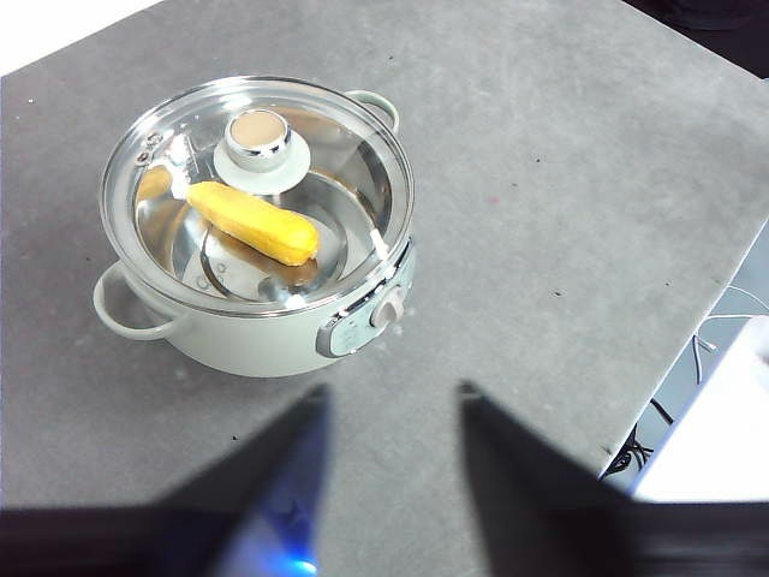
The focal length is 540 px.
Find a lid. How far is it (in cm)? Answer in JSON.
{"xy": [292, 143], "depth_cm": 40.5}
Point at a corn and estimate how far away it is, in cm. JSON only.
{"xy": [279, 233], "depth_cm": 46.8}
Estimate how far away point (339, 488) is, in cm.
45.6
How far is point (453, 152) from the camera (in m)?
0.66
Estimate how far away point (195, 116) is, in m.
0.46
